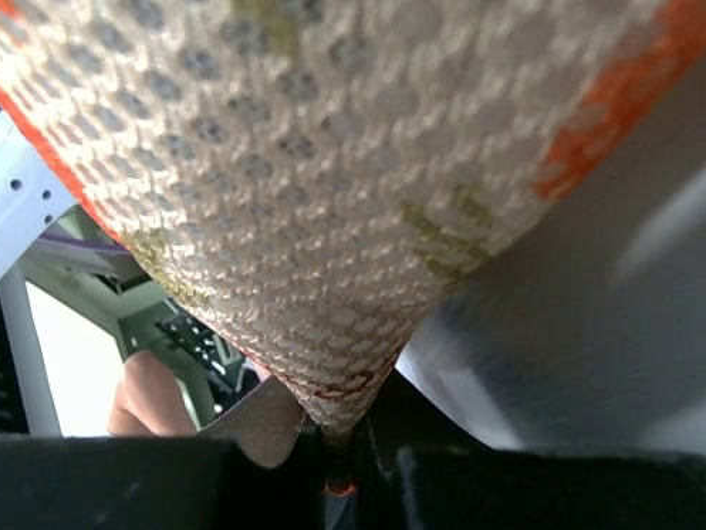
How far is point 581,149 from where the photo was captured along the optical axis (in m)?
0.052

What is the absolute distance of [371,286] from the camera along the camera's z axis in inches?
2.49

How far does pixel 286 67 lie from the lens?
0.043 m

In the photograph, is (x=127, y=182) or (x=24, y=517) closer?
(x=24, y=517)

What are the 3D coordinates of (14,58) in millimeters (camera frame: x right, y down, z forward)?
(-30, -18, 49)

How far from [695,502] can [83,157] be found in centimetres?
5.8

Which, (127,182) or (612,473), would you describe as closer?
(612,473)

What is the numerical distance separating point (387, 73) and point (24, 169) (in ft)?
1.276

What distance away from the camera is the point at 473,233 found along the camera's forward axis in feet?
0.193

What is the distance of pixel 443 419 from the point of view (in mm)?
84

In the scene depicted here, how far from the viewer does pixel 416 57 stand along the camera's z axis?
0.043m

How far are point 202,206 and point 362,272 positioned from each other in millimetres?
18

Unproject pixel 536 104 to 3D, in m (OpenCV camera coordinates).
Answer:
(0.015, -0.014, 0.046)

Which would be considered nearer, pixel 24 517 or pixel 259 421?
pixel 24 517

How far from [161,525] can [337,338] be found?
4.1 centimetres

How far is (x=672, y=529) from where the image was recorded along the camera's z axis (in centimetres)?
3.1

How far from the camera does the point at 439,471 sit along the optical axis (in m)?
0.033

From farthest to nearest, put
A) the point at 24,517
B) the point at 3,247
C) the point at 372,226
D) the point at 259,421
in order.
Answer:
the point at 3,247, the point at 259,421, the point at 372,226, the point at 24,517

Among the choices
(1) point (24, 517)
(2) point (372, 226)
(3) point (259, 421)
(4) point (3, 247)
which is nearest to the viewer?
(1) point (24, 517)

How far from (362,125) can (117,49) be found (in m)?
0.021

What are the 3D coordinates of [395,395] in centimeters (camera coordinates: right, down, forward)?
(0.7, 2.2, 9.4)

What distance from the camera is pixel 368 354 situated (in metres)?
0.076
